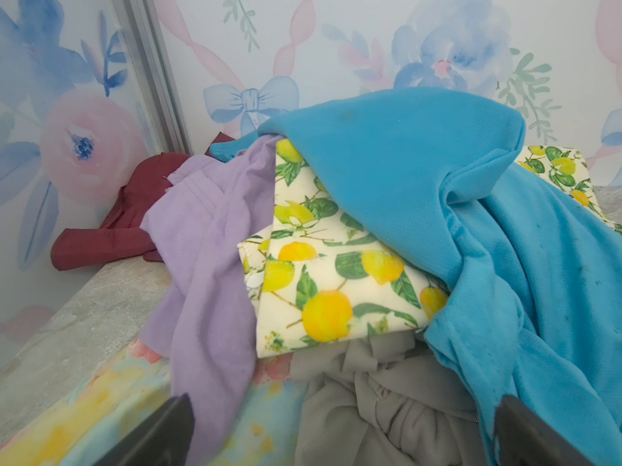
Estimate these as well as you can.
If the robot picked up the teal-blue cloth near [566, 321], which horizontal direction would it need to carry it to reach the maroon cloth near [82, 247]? left
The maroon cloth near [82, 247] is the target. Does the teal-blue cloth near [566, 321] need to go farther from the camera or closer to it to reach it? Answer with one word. farther
